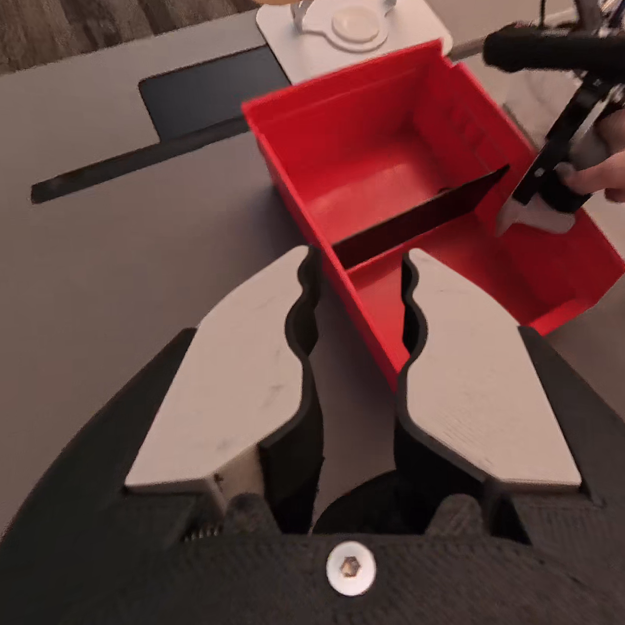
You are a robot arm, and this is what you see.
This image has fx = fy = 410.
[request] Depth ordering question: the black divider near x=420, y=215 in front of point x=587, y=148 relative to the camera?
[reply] no
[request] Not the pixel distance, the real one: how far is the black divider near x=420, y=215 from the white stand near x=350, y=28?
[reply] ~305 mm
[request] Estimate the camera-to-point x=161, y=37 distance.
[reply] ~515 mm
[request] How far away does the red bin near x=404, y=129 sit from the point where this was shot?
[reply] ~462 mm
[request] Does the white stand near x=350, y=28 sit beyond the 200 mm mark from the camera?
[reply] yes
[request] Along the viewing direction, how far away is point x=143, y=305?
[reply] ~417 mm
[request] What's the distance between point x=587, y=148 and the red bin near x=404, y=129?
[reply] ~223 mm
